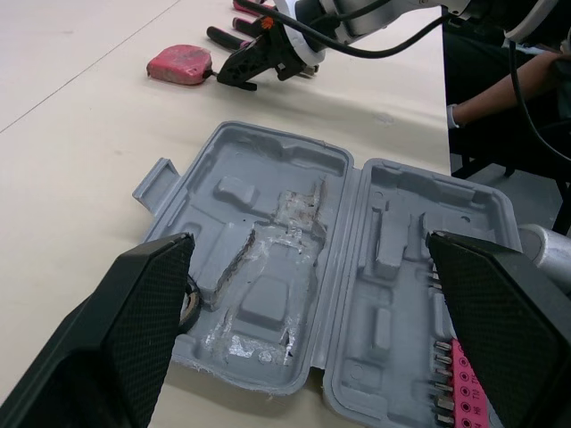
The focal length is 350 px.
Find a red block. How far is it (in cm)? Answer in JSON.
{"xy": [183, 64], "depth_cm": 37.2}
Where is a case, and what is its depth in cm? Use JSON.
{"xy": [312, 265], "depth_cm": 24.1}
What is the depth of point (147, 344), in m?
0.069
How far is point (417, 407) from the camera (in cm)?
18.7
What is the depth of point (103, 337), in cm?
5.7
